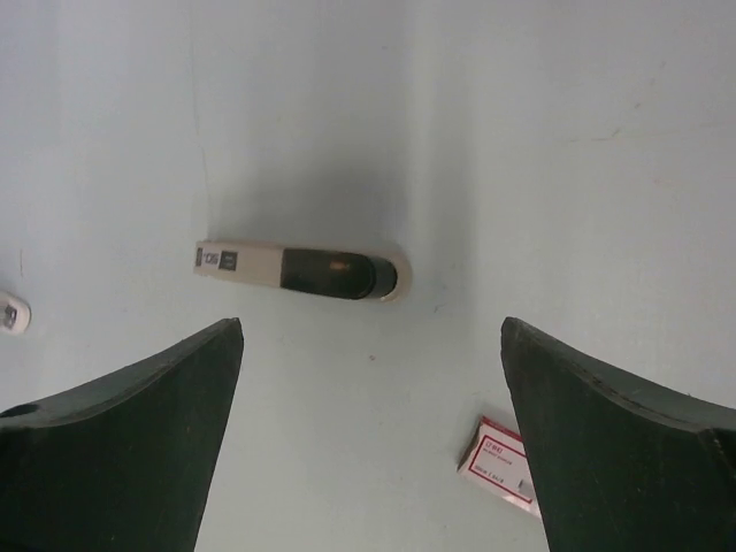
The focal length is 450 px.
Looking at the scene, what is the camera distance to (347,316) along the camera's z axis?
0.324 m

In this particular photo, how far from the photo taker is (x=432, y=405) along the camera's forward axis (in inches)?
12.06

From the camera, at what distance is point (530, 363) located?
12.1 centimetres

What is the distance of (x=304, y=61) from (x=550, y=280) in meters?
0.238

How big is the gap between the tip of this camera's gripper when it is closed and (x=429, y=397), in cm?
17.8

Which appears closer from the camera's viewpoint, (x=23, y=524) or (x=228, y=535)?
(x=23, y=524)

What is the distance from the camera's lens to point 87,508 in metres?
0.071

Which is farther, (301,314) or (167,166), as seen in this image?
(167,166)

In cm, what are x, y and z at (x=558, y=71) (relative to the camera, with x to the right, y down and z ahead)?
(12.4, -13.0, 28.8)

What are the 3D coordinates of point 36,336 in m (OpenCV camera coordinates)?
(-0.301, 0.059, 0.406)

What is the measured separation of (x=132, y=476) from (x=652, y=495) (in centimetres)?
9.0

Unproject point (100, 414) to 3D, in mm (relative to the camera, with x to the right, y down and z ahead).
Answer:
(-45, 24, 74)

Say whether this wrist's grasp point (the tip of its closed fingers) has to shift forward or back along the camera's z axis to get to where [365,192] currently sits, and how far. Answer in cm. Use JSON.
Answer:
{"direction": "forward", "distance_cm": 17.3}

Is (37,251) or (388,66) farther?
(37,251)

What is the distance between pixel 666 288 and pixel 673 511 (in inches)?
9.70

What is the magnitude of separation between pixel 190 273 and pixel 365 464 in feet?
0.661

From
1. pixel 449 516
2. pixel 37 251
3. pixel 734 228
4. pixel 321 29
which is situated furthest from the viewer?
pixel 37 251

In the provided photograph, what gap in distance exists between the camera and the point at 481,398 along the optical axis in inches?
11.71

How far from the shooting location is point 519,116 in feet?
0.965

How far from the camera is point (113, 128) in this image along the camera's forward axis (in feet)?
1.270

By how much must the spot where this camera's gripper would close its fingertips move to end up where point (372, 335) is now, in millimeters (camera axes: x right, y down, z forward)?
(5, 28, 170)

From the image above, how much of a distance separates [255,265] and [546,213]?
0.191 meters

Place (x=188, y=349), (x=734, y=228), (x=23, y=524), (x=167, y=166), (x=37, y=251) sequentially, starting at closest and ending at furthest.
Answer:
(x=23, y=524)
(x=188, y=349)
(x=734, y=228)
(x=167, y=166)
(x=37, y=251)

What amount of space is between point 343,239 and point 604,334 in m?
0.184

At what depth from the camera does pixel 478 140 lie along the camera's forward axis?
301 mm

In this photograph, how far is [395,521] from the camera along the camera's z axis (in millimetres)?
313

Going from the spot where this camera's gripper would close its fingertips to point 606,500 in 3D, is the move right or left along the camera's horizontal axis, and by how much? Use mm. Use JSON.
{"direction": "right", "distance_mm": 46}
